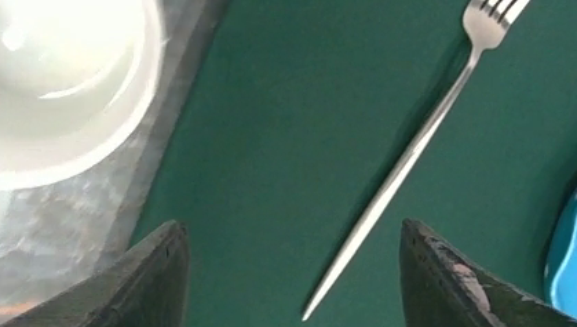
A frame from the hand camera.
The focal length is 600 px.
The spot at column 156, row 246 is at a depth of 5.0 inches.
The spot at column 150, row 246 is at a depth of 5.0 inches.
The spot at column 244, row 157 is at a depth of 11.0 inches.
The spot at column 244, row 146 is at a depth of 10.9 inches.
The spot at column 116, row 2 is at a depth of 9.8 inches.
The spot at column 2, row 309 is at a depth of 11.0 inches.
